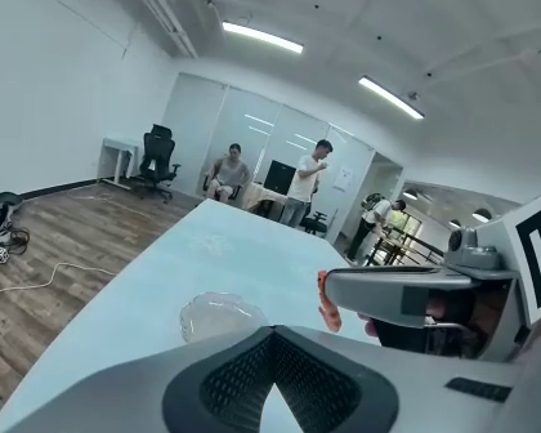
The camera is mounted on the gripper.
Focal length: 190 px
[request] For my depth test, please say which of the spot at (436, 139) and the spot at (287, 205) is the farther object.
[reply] The spot at (436, 139)
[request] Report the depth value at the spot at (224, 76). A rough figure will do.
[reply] 3.3 metres
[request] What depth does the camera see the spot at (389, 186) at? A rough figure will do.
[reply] 4.2 metres
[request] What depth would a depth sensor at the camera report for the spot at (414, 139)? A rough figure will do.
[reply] 3.8 metres
